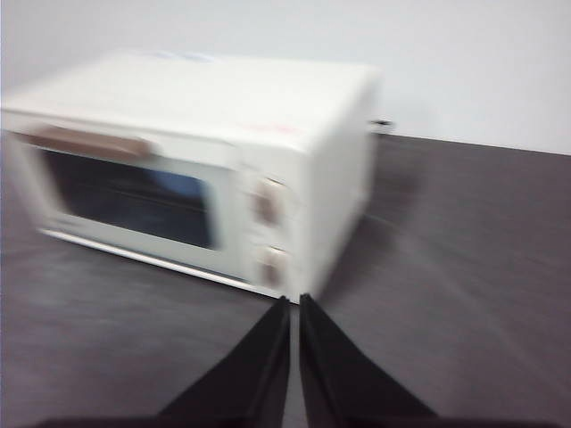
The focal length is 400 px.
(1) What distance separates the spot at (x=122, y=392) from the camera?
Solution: 36.0 cm
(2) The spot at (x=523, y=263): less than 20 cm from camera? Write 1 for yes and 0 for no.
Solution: 0
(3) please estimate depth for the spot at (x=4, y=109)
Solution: 40.2 cm
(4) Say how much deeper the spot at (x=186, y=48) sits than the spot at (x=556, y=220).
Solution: 26.3 cm
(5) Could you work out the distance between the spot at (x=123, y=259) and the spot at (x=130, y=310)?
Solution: 9.1 cm
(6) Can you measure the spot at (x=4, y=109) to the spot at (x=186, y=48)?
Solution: 45.1 cm
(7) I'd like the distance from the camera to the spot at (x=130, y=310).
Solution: 43.7 cm
